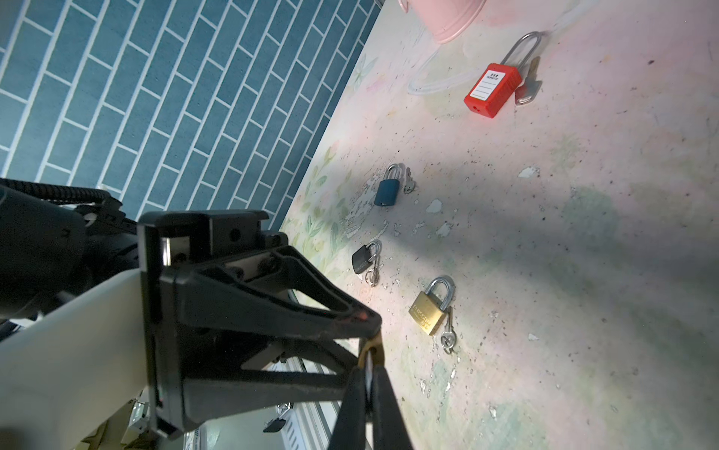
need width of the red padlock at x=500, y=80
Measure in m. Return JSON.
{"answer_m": 0.035}

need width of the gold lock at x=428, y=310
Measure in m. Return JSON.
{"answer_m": 0.031}

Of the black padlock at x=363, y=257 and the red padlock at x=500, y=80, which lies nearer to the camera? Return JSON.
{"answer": "red padlock"}

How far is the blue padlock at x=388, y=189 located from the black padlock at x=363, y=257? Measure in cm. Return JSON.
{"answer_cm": 9.8}

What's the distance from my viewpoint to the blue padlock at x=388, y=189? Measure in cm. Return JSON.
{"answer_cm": 36.9}

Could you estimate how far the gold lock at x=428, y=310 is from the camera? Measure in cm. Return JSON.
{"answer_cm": 25.8}

